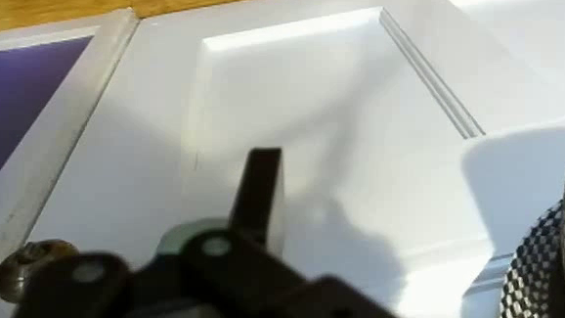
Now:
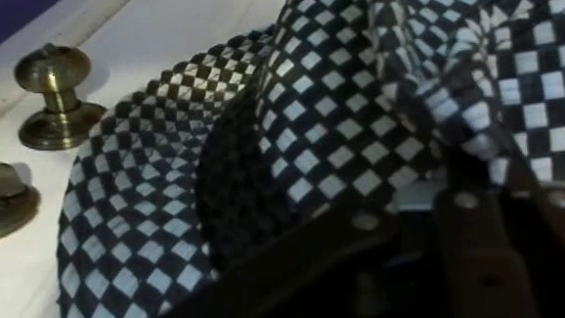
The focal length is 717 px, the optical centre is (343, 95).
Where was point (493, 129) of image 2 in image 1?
moved
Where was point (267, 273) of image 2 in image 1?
on the gripper
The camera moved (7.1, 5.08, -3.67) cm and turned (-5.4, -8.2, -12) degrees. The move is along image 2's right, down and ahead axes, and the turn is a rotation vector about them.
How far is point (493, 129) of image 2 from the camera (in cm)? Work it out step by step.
In image 1: it moved, so can't triangulate
Depth by eye ≈ 15.4 cm
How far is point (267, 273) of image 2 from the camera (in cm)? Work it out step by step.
In image 1: it moves with the camera, so can't triangulate
Depth by eye ≈ 10.6 cm
